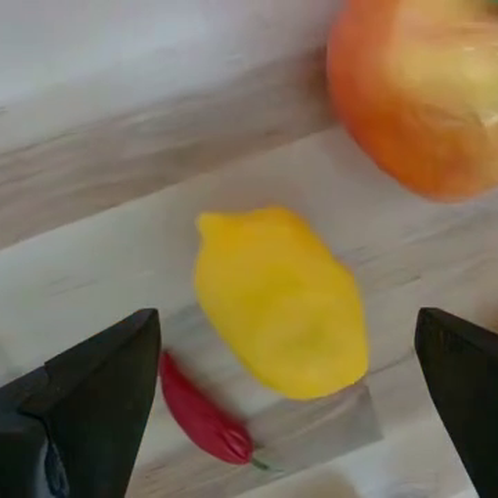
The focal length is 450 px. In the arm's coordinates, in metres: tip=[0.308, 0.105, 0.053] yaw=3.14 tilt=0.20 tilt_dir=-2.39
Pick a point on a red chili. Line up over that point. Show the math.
Red chili: pixel (217, 433)
Where the gripper would land: (276, 310)
Offset right in the image ≈ -0.015 m
Offset up in the image ≈ -0.063 m
Image right, in the arm's axes = (cos(yaw), sin(yaw)) = (cos(3.14), sin(3.14)) = (-1.000, 0.002)
Image up, in the arm's axes = (-sin(yaw), cos(yaw)) = (-0.002, -1.000)
Move = offset right × image right + offset up × image up = -0.015 × (-1.000, 0.002) + (-0.063) × (-0.002, -1.000) = (0.015, 0.063) m
New position = tip + move = (0.308, 0.105) + (0.015, 0.063) = (0.323, 0.168) m
Distance to move = √(0.015² + 0.063²) = 0.065 m
Lined up before the move (within 0.02 m)? 0.065 ≥ 0.02, so no
